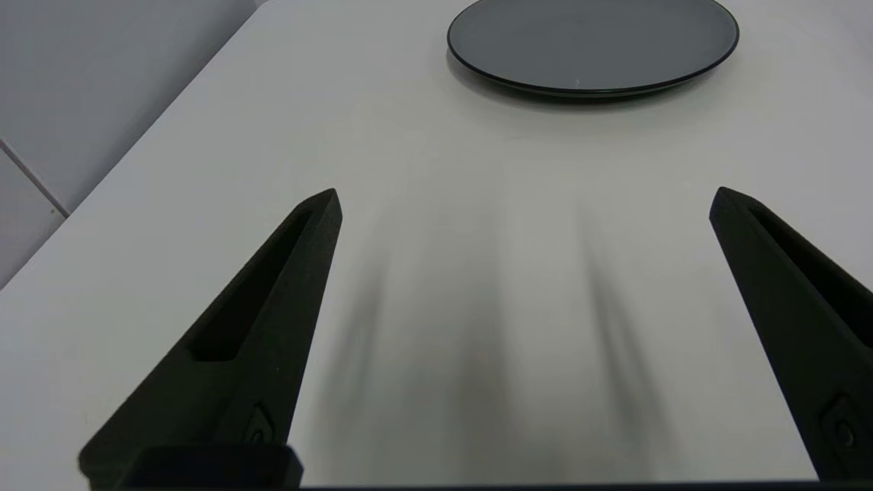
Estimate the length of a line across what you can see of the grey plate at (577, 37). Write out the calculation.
Actual size ~ 22.0 cm
Edges: (447, 37), (738, 37)
Size in the image = 738 - 447 = 291 px
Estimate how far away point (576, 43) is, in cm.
40.6
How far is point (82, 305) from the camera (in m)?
0.24
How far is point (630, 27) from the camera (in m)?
0.41
